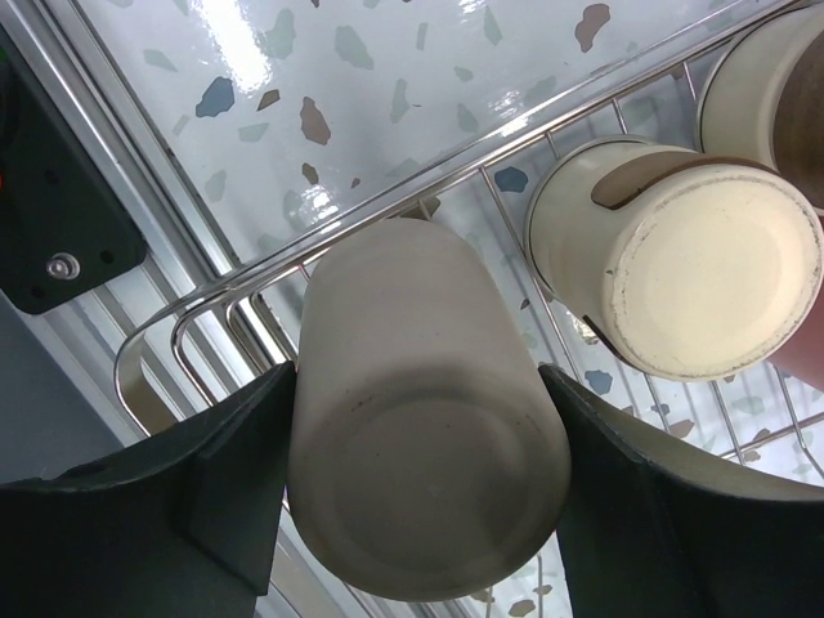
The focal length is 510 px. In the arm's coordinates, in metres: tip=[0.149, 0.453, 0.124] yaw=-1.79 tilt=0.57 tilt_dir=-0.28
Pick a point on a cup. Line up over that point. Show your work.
Cup: at (425, 465)
Where the gripper would land: (417, 377)
Gap right in the image ≈ 0.001 m
Gap up in the image ≈ 0.002 m
Image right, in the arm's axes = (cos(yaw), sin(yaw)) = (cos(-1.79), sin(-1.79)) = (-0.217, -0.976)
Image up, in the arm's axes = (-sin(yaw), cos(yaw)) = (0.976, -0.217)
Move = gap right × image right + gap up × image up = 0.001 × (-0.217, -0.976) + 0.002 × (0.976, -0.217) = (0.002, -0.001) m
New position = tip + move = (0.149, 0.453) + (0.002, -0.001) = (0.151, 0.452) m
Length of the move = √(0.002² + (-0.001)²) = 0.002 m
Already lined up (within 0.02 m)? 0.002 < 0.02, so yes
